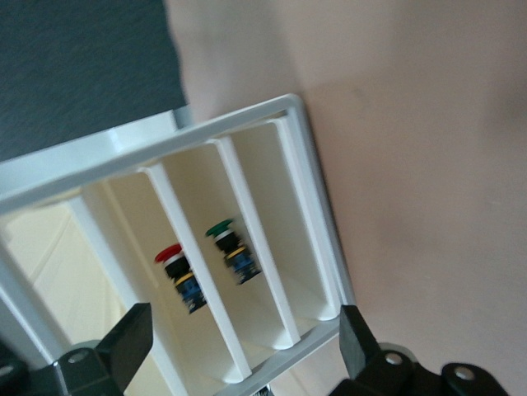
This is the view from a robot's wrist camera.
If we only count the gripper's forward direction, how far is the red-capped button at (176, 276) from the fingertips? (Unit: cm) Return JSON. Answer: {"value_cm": 19.3}
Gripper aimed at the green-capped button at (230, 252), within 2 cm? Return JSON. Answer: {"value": false}
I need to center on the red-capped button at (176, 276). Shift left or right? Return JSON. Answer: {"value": "left"}
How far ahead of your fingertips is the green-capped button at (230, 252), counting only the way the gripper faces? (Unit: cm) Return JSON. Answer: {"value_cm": 22.5}
